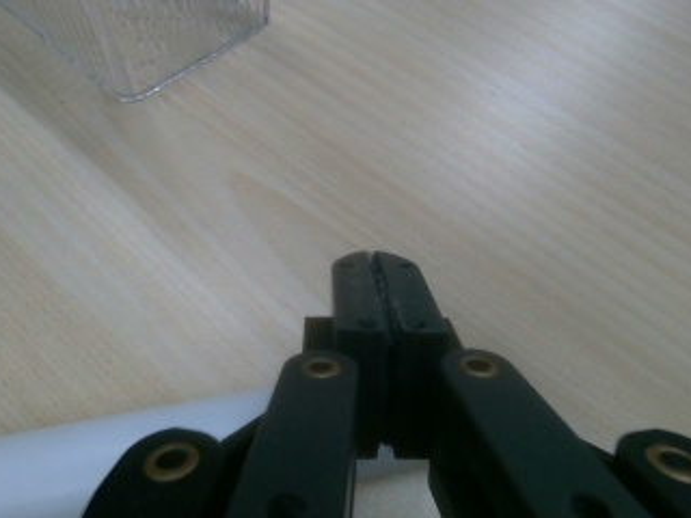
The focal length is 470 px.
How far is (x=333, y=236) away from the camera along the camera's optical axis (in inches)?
6.24

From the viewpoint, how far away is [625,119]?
208 mm

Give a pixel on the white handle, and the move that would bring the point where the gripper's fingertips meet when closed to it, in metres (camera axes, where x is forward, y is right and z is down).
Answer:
[55,462], offset (-0.023, -0.062, 0.034)

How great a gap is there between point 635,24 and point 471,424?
0.887ft

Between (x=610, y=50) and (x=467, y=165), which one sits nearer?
(x=467, y=165)

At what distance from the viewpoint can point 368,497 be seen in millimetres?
96

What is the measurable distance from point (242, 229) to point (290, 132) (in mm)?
47

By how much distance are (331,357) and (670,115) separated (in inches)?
8.58

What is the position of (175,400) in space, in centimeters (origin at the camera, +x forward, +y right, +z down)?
(12.6, -4.6, 3.9)

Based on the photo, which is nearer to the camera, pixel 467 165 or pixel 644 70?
pixel 467 165

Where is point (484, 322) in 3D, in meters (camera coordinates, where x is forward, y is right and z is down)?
(0.150, 0.044, 0.020)

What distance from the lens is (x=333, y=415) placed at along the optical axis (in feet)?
0.200

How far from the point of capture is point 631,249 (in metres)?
0.173

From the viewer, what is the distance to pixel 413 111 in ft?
0.632

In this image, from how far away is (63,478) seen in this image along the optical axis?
3.49 inches

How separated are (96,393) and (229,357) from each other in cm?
3.7

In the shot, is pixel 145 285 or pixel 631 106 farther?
pixel 631 106

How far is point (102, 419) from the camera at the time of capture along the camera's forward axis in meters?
0.120
